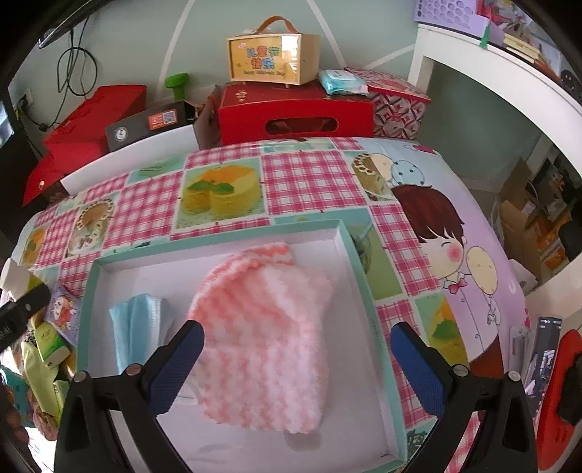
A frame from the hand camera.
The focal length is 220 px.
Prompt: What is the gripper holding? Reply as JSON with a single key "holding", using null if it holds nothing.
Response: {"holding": null}

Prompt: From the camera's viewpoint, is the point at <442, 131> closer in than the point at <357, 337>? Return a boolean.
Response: False

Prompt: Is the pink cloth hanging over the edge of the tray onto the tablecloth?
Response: No, it's inside the tray.

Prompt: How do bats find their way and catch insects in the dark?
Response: Many bats use echolocation, making high-pitched calls and listening for the echoes.

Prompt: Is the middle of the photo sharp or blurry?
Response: Fairly sharp

